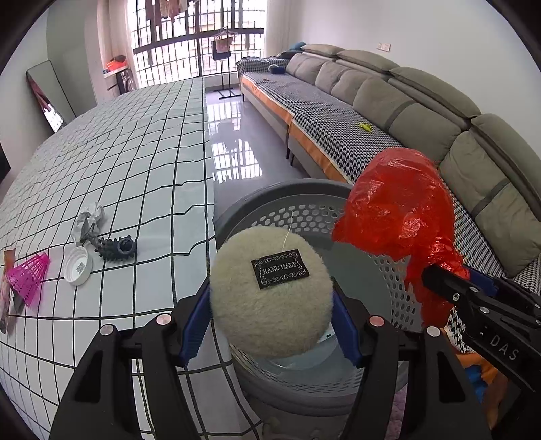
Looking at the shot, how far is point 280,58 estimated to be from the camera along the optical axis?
2094 millimetres

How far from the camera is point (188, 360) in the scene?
0.202 feet

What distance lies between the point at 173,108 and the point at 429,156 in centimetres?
121.4

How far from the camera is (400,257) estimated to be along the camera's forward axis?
0.122 meters

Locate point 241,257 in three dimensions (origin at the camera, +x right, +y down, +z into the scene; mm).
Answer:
(-14, 15, 100)

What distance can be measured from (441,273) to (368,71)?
5.990ft

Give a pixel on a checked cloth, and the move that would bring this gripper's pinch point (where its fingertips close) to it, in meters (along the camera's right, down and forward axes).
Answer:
[135,152], offset (-0.222, -0.156, 0.140)

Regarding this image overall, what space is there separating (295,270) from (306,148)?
1.063 meters

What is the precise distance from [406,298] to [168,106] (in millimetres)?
620

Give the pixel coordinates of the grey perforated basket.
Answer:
(304,202)

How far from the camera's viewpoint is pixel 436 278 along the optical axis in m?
0.107

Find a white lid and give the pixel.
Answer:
(78, 266)

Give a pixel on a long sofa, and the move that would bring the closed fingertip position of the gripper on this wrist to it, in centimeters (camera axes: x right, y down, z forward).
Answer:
[405, 101], offset (85.4, -82.8, 79.6)

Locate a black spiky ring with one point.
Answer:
(118,246)

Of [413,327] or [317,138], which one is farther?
[317,138]

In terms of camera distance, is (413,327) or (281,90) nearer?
(413,327)

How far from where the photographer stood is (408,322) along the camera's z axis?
0.612 ft

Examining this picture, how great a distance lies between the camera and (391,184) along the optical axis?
10.9cm

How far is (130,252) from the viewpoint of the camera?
0.491ft

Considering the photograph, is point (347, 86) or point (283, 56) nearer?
point (347, 86)

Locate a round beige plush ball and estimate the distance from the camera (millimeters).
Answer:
(270,304), 86 millimeters

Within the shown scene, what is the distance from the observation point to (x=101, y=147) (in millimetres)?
299

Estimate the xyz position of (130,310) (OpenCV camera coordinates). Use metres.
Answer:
(-0.110, 0.066, 0.126)
